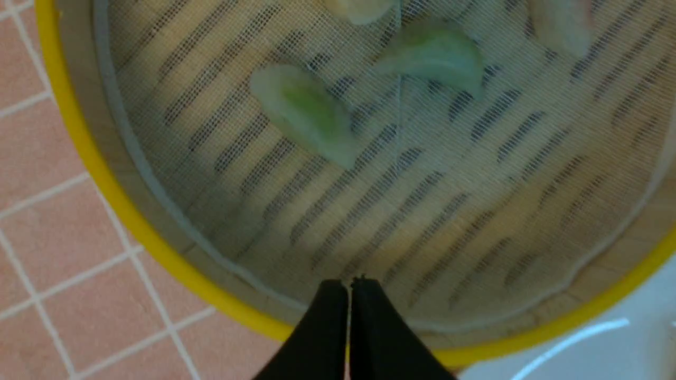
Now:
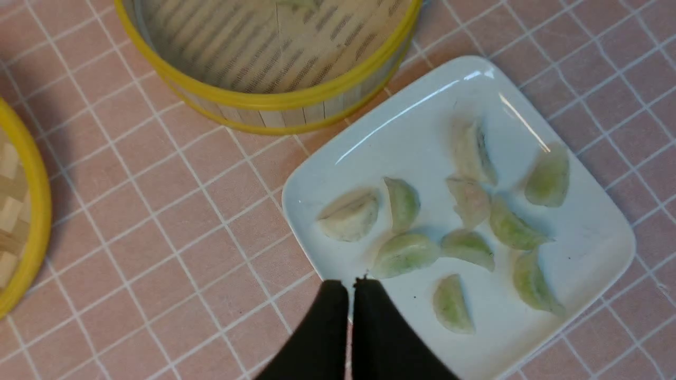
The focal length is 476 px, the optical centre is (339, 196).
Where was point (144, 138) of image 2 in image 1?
[104, 298]
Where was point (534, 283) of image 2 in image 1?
out of view
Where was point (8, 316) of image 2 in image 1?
out of view
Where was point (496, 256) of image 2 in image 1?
out of view
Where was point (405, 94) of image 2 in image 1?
hidden
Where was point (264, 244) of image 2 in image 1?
out of view
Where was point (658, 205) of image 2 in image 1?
out of view
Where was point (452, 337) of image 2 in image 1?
out of view
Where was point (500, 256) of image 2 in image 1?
out of view
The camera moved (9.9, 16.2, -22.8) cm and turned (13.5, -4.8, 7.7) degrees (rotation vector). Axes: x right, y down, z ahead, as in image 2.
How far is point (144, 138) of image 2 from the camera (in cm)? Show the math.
In image 1: (104, 298)
Lens distortion: small
With the camera's turn undone = (104, 298) rotated by (-13.5, 4.8, -7.7) degrees = (157, 448)
Shift in y = 448 − 138 = 310 px
Pixels from centre = 448 − 196 = 252 px
Depth = (focal length × move down − pixels from centre × move ahead) ÷ shift = (476 × 16.2 − 252 × (-22.8)) ÷ 310 = (7711.2 − (-5745.6)) ÷ 310 = 13456.8 ÷ 310 = 43.4 cm
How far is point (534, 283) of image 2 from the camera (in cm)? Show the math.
In image 1: out of view, so can't triangulate
Depth by eye ≈ 38.2 cm
